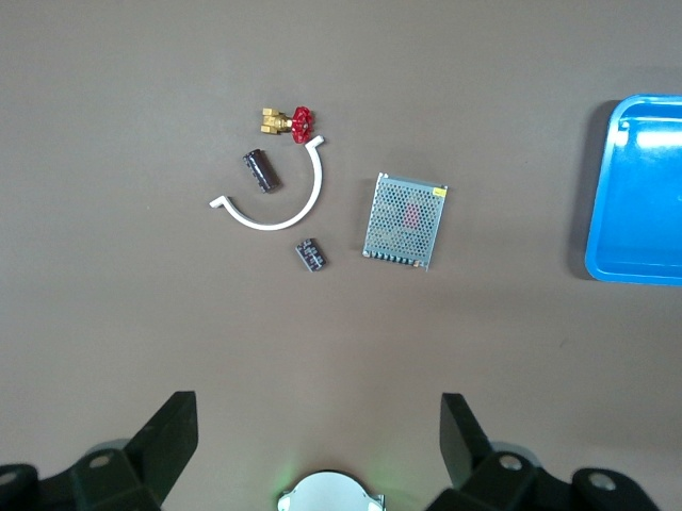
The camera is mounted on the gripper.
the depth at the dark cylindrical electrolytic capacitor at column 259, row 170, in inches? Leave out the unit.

24.2

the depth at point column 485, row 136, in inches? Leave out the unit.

23.9

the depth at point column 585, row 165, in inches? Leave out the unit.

24.0

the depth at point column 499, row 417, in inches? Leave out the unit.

27.6

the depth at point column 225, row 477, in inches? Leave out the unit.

29.8

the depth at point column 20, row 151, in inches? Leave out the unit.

25.7

